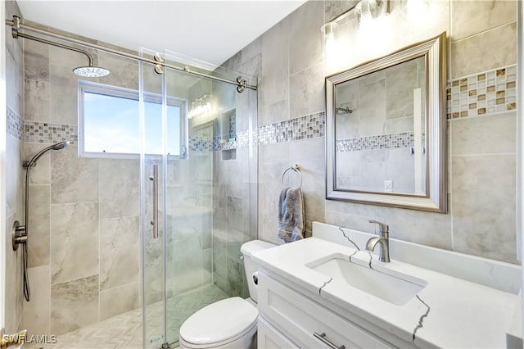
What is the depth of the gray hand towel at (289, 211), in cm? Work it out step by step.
Endpoints: (291, 187), (291, 242)
Physical span ≈ 36.2 cm
Span in the image = 242 - 187 = 55 px
Focal length ≈ 240 px
Depth = focal length * physical span / span in the image = 240 * 36.2 / 55 = 158.0 cm
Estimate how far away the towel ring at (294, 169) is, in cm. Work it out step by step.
Endpoints: (298, 164), (298, 187)
Physical span ≈ 15.8 cm
Span in the image = 187 - 164 = 23 px
Depth = focal length * physical span / span in the image = 240 * 15.8 / 23 = 164.9 cm
